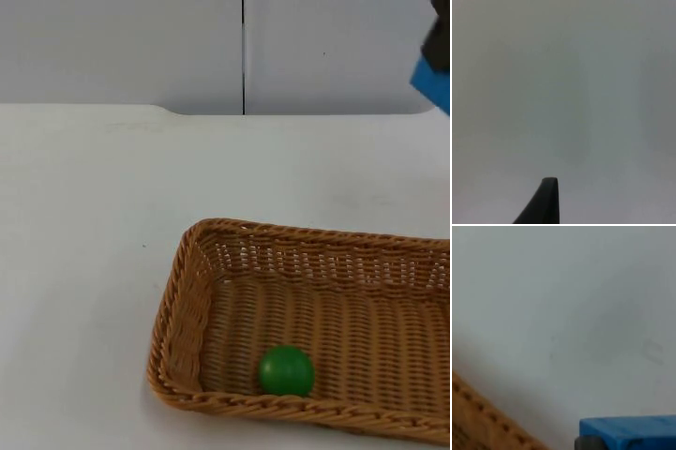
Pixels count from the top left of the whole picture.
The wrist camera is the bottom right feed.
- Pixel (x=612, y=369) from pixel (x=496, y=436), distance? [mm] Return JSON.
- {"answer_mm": 133}
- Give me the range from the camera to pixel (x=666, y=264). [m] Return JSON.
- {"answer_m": 0.43}
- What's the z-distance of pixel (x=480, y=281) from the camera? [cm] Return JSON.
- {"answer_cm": 40}
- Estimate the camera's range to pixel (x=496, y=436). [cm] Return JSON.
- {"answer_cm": 30}
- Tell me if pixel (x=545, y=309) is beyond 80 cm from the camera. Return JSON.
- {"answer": false}
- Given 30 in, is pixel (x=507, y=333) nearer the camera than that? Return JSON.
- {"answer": true}
